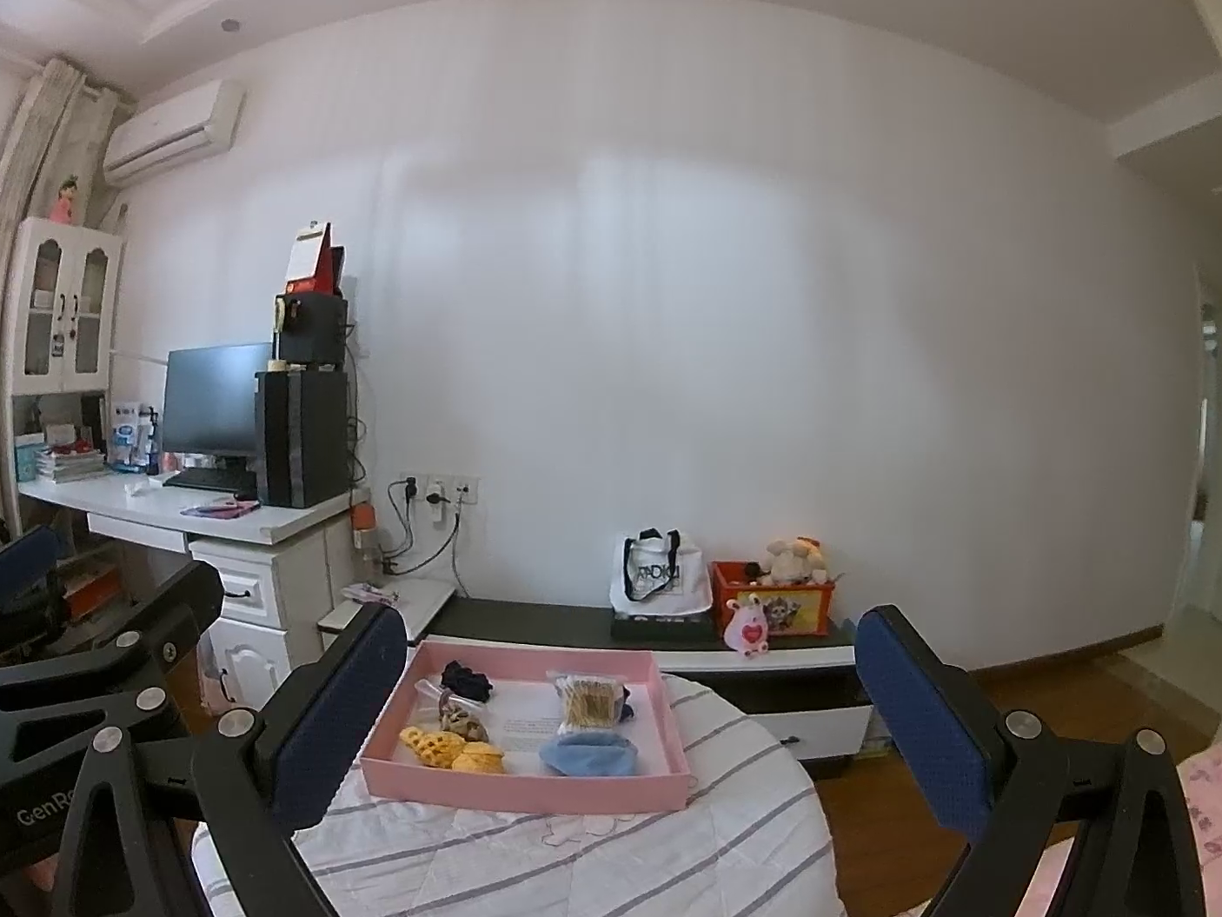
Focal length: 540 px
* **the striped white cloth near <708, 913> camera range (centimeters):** 27.4
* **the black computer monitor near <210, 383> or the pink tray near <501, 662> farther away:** black computer monitor
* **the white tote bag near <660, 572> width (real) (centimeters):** 26.8
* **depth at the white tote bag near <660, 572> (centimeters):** 149.7
